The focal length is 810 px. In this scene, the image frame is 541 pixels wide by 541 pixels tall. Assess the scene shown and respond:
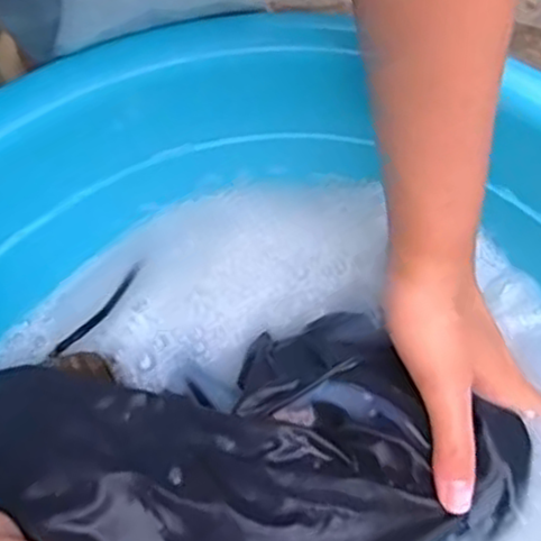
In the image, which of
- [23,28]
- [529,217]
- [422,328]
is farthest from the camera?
[23,28]

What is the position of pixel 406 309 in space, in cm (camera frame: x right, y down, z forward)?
(6.4, 1.8, 37.7)

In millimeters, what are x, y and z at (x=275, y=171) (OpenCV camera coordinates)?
(3, -58, 469)

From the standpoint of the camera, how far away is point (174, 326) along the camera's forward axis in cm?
45.8

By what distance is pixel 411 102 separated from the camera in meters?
0.326

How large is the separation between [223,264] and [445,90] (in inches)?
7.67

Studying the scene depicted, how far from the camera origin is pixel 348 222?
1.504ft

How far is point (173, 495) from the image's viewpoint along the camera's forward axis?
1.279 ft

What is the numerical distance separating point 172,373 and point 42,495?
0.299ft

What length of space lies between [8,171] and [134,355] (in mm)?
118

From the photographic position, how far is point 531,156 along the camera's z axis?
0.405 m

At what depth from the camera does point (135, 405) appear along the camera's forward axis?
0.427m

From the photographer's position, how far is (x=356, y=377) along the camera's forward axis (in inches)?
15.91

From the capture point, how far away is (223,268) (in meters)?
0.465

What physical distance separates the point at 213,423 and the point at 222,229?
0.116 meters

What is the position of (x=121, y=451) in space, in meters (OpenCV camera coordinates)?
(-0.071, 0.087, 0.406)

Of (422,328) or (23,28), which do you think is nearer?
(422,328)

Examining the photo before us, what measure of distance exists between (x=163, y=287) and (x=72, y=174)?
0.268 feet

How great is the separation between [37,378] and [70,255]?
6.9 cm

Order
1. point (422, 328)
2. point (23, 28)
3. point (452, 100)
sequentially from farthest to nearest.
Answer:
point (23, 28), point (422, 328), point (452, 100)

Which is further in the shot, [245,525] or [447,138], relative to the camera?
[245,525]

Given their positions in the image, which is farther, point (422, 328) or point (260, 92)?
point (260, 92)

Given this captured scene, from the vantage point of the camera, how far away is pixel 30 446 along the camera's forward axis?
42.0 centimetres
